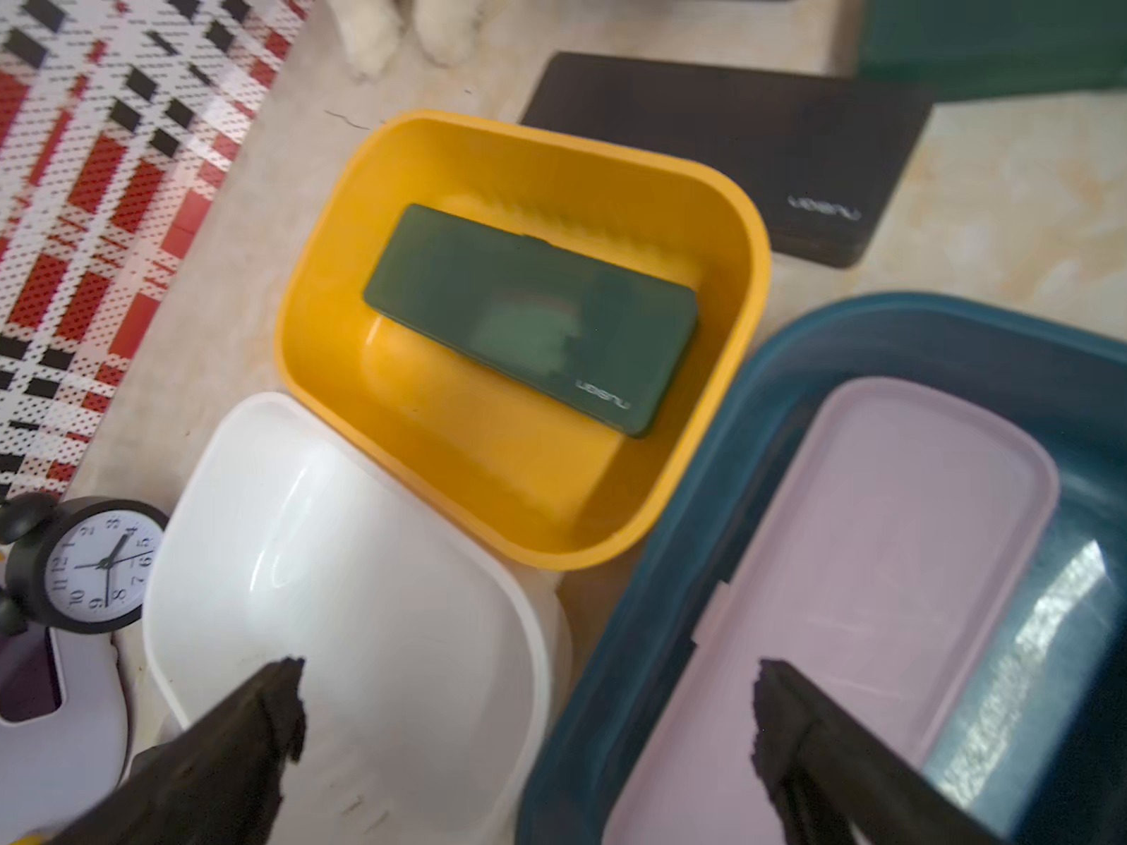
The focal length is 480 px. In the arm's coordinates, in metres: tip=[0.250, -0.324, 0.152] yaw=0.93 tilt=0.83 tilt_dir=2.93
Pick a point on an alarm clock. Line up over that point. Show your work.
Alarm clock: at (94, 566)
Where the gripper would land: (614, 632)
Error right in the image ≈ -0.370 m
Error up in the image ≈ 0.019 m
Image right, in the arm's axes = (cos(yaw), sin(yaw)) = (cos(0.93), sin(0.93)) = (0.598, 0.802)
Image up, in the arm's axes = (-sin(yaw), cos(yaw)) = (-0.802, 0.598)
Move = error right × image right + error up × image up = -0.370 × (0.598, 0.802) + 0.019 × (-0.802, 0.598) = (-0.236, -0.285) m
Goal = tip + move = (0.250, -0.324) + (-0.236, -0.285) = (0.014, -0.609) m
Length of the move = √((-0.236)² + (-0.285)²) = 0.370 m
Lined up before moving (within 0.02 m)? 0.370 ≥ 0.02, so no
